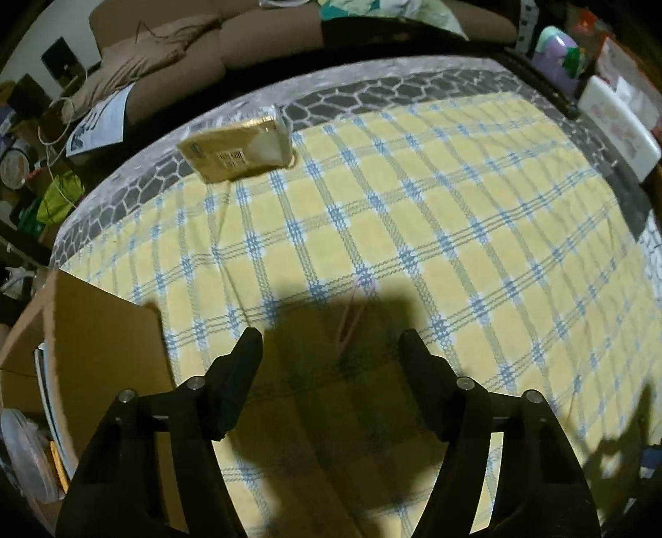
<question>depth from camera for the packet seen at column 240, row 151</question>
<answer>Approximately 16.0 centimetres</answer>
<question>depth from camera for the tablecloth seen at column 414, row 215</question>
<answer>Approximately 16.1 centimetres</answer>
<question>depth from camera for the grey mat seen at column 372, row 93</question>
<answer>Approximately 22.3 centimetres</answer>
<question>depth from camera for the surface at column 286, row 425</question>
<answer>Approximately 12.0 centimetres</answer>
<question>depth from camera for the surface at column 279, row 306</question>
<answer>Approximately 14.7 centimetres</answer>
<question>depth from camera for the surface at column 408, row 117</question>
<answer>Approximately 20.1 centimetres</answer>
